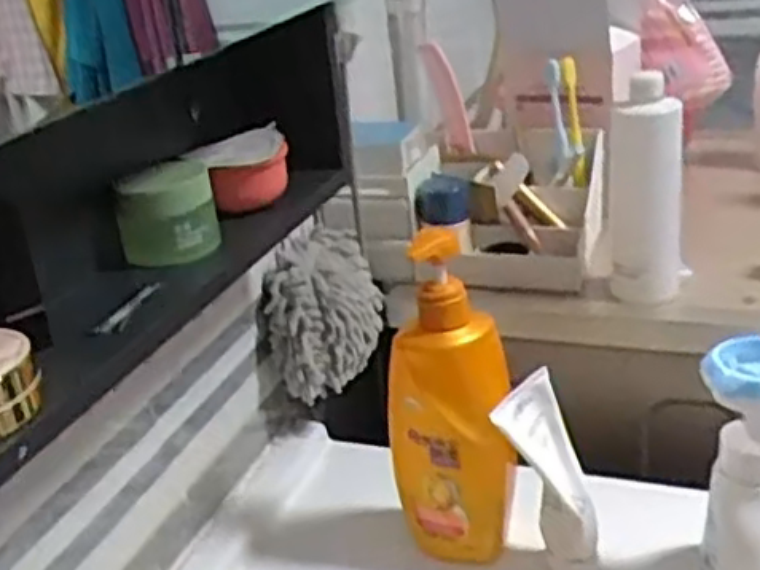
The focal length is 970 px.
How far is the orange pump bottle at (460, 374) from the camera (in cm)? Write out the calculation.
Edge pixels: (451, 230), (449, 560)
Real size ~ 24.8 cm
Size in the image = sqrt((451 - 449)**2 + (560 - 230)**2) = 330 px
Distance = focal length * real size / size in the image = 970 * 24.8 / 330 = 72.9 cm
